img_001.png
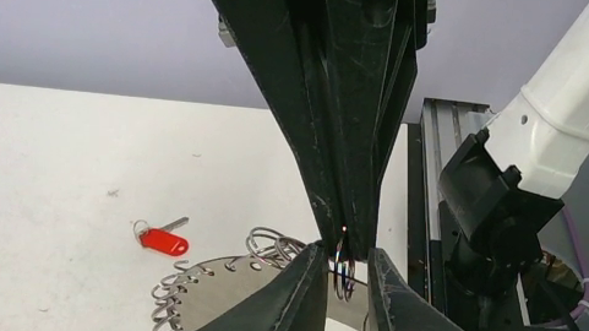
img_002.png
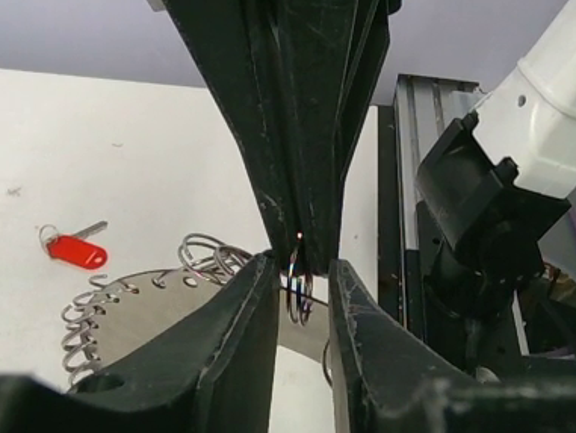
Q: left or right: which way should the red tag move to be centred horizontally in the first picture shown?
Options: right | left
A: right
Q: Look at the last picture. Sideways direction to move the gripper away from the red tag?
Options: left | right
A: right
